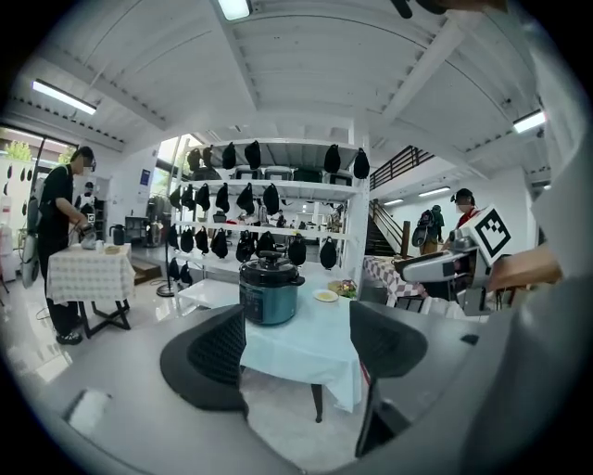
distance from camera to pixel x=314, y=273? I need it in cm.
Around 137.9 cm

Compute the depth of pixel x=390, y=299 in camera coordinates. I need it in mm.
Around 1049 mm

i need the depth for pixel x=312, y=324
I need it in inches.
Around 21.3 in

